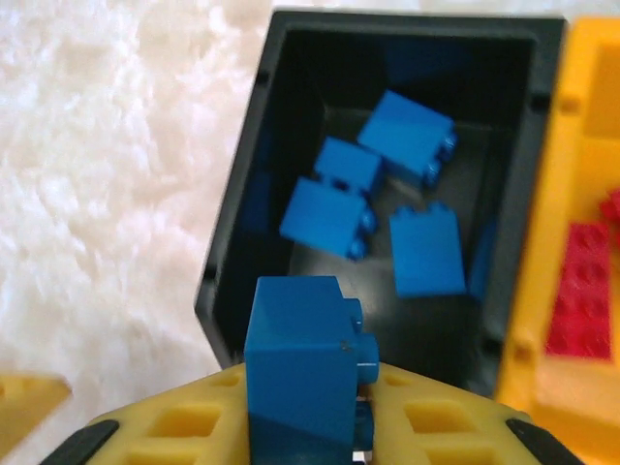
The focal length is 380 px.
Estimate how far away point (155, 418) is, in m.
0.065
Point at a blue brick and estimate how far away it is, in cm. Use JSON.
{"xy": [308, 353], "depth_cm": 6.3}
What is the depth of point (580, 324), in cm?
17.1
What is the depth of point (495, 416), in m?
0.064
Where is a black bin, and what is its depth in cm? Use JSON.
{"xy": [482, 72], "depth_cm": 16.8}
